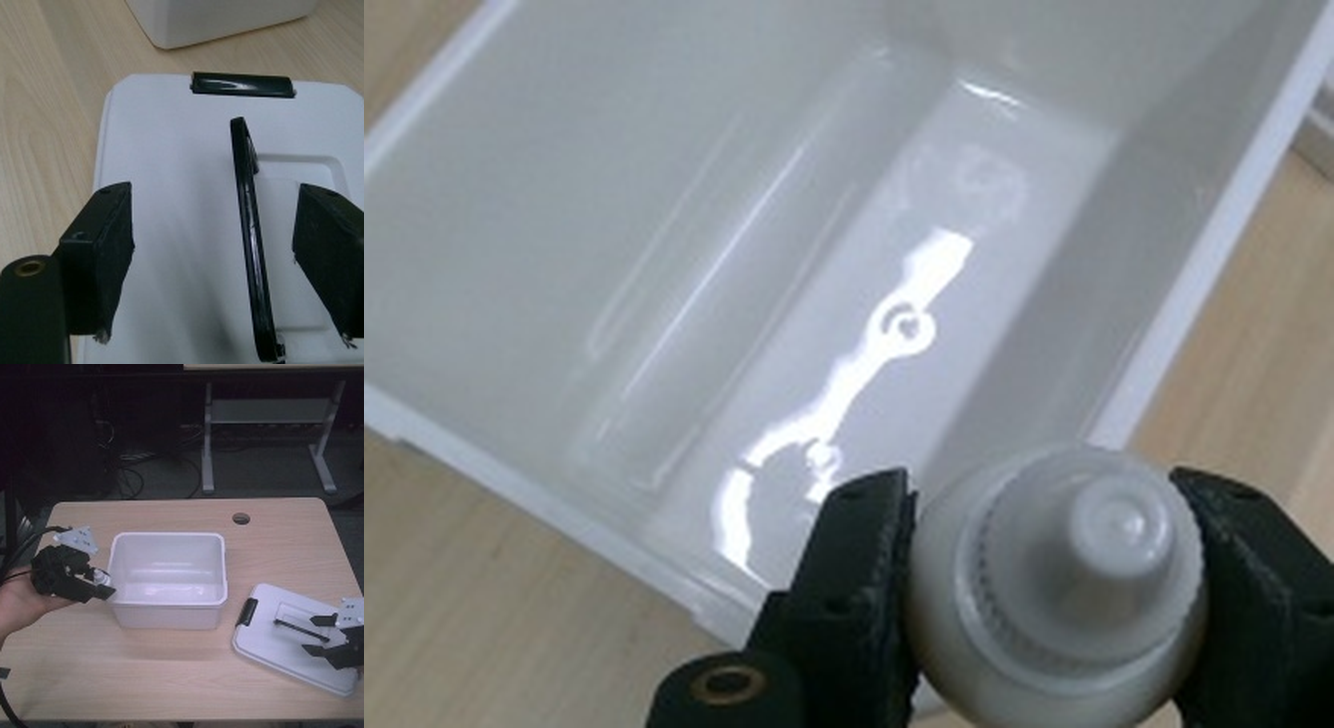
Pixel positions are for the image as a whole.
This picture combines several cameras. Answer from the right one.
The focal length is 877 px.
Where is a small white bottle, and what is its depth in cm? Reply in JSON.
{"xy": [1058, 605], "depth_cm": 7.9}
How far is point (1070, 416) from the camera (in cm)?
30.7
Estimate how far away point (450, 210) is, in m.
0.221
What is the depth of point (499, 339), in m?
0.255
